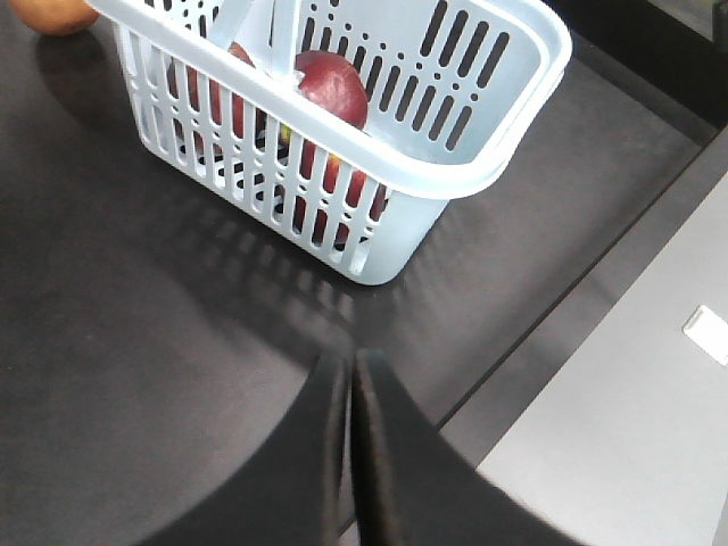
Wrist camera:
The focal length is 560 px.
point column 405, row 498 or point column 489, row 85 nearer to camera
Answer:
It's point column 405, row 498.
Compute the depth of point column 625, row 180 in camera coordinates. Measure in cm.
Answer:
Roughly 51.1 cm.
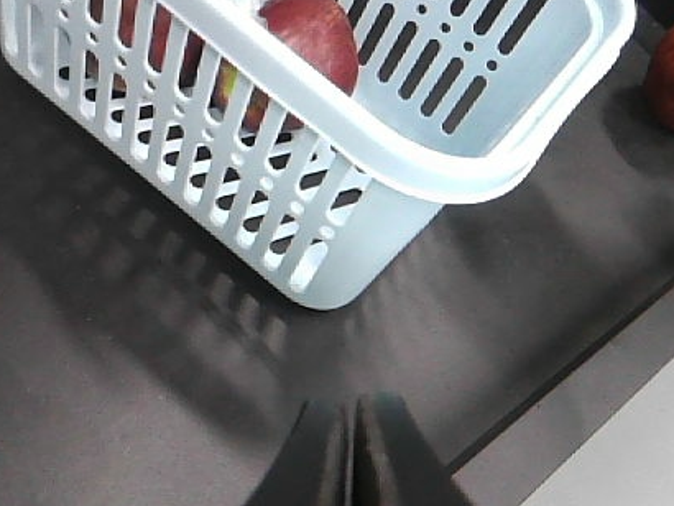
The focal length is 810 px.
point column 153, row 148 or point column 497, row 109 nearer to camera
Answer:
It's point column 153, row 148.
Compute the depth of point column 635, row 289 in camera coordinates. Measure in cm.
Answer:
Roughly 48.1 cm.
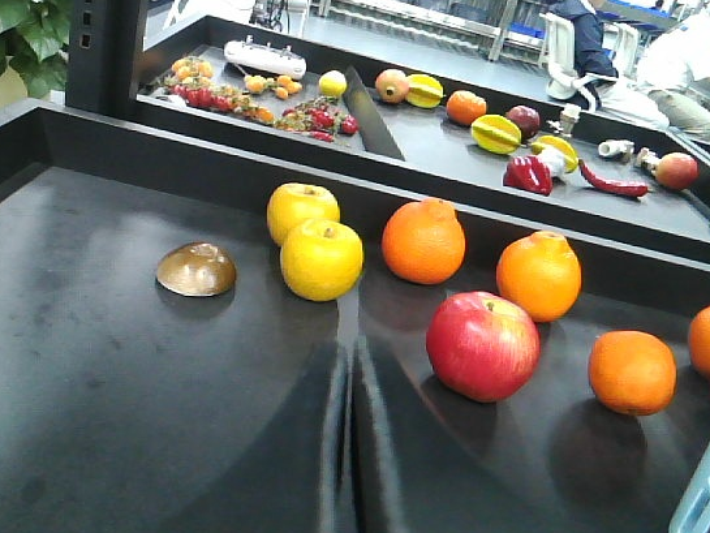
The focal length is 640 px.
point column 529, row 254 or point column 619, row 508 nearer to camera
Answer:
It's point column 619, row 508.
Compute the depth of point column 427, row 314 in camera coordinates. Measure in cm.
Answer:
Roughly 68.4 cm.
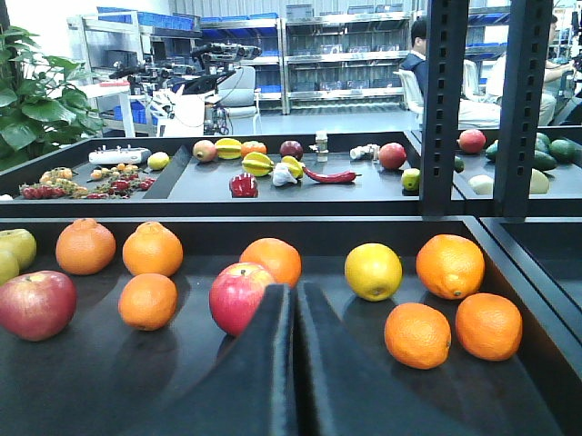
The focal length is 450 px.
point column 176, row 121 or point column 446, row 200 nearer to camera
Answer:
It's point column 446, row 200.
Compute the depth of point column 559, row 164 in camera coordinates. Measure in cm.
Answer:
Roughly 133.0 cm.
